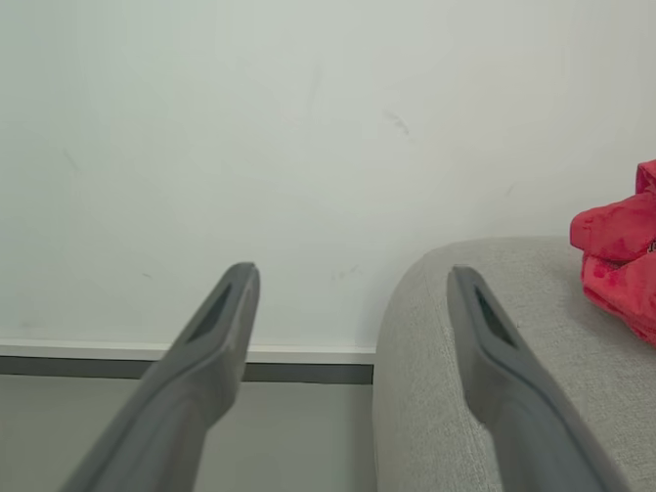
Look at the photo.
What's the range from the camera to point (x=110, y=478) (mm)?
Around 63 millimeters
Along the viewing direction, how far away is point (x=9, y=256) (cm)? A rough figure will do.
Around 72 centimeters
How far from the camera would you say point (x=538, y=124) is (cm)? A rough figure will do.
Around 60 centimeters
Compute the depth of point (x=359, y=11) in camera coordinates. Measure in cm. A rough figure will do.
Around 56 centimeters
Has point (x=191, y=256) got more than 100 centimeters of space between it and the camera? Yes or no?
No
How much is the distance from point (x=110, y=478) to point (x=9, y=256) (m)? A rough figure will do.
Around 0.79 meters
